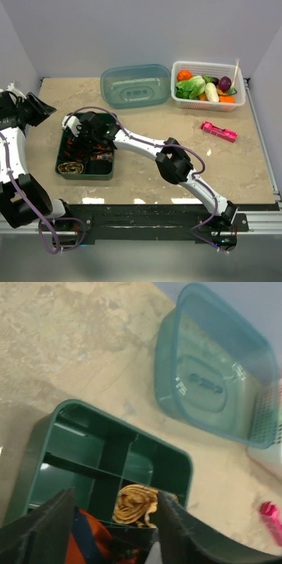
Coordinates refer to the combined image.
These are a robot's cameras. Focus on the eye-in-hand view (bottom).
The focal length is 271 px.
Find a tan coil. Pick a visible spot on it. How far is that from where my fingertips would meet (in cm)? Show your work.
Where the fingertips would meet: at (114, 495), depth ≈ 14.8 cm
Tan coil: at (134, 503), depth ≈ 37.3 cm
Forward = object depth - fingertip depth = 37.3 - 14.8 = 22.5 cm
Right of the fingertips ≈ 1.6 cm
Down from the fingertips ≈ 4.8 cm
Straight-line distance = √(forward² + right² + down²) = √(22.5² + 1.6² + 4.8²) = 23.1 cm
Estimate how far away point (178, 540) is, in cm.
8.3
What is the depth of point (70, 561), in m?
0.253
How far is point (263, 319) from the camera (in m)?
0.533
